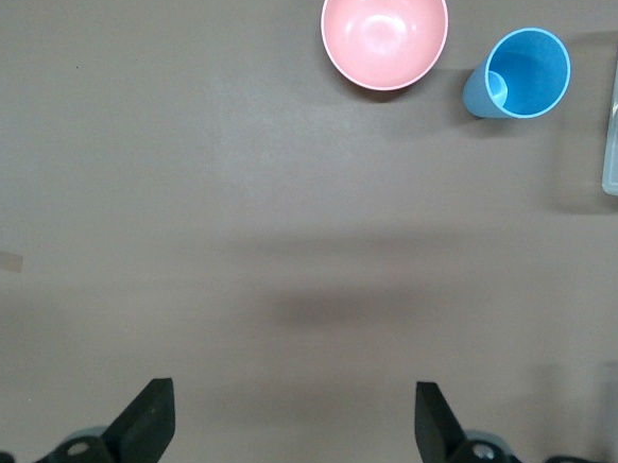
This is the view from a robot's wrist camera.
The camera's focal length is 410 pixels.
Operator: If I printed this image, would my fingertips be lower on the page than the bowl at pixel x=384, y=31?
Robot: Yes.
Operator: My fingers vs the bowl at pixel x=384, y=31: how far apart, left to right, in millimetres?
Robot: Maybe 82 millimetres to the right.
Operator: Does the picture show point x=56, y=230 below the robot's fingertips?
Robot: No.
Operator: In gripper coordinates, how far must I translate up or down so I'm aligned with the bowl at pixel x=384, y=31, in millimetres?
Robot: Move the gripper 263 millimetres up.
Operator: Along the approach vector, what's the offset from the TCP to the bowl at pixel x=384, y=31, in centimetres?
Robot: Still 33.9 centimetres.
